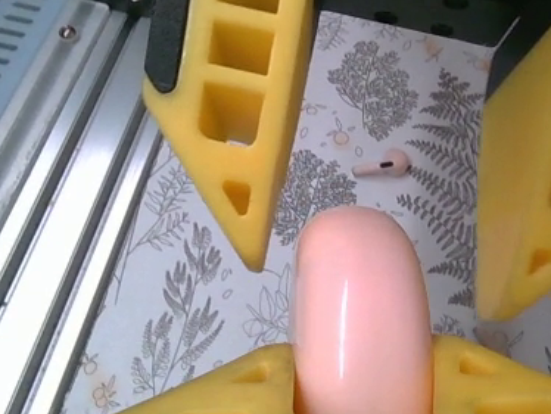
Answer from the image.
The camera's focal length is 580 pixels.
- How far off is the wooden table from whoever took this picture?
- This photo doesn't show any wooden table.
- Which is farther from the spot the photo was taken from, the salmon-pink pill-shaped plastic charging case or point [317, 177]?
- Point [317, 177] is more distant.
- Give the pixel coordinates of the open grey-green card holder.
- I can't spot any open grey-green card holder.
